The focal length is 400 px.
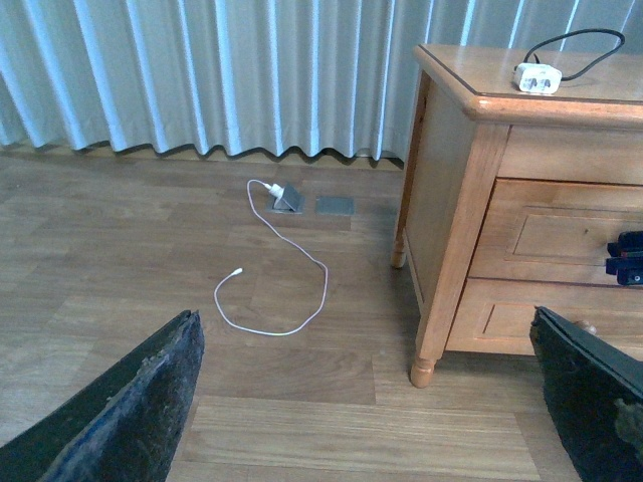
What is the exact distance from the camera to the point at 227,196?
1329 millimetres

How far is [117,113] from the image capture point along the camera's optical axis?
4.877 feet

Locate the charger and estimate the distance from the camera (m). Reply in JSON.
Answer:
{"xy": [533, 77], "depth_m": 0.414}

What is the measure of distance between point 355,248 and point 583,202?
0.654 meters

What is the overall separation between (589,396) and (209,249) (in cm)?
105.3

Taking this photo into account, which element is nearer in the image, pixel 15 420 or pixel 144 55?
pixel 15 420

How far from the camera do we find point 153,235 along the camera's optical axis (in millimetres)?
1118

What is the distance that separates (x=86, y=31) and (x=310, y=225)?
972 mm

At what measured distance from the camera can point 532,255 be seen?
0.529m

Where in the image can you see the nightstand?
(472,71)

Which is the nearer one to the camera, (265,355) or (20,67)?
(265,355)

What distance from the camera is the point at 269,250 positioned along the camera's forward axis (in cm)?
107.5

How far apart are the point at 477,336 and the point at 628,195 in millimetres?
280

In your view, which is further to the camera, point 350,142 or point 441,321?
point 350,142

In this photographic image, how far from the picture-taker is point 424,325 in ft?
2.073

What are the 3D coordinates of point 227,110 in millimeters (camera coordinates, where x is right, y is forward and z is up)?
(-339, 1447, 492)

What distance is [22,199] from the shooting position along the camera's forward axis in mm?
1277

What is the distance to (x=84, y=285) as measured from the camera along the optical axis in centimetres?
93.9

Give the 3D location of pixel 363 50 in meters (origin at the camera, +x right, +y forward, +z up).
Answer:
(0.143, 1.363, 0.671)
